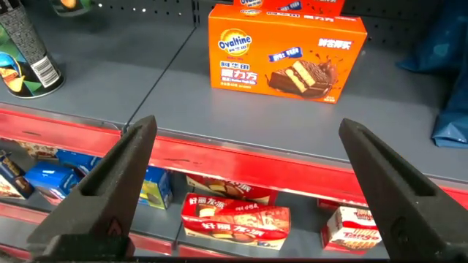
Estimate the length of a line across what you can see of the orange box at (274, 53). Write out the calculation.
True size ≈ 16.5 cm
Edges: (209, 47), (354, 61)
Size in the image = √((354 − 209)² + (61 − 47)²) = 146 px
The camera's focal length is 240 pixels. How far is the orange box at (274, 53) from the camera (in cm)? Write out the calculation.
Distance = focal length × true size ÷ size in the image = 240 × 16.5 ÷ 146 = 27.1 cm
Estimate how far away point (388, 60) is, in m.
0.399
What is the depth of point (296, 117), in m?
0.295
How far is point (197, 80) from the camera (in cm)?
33.3
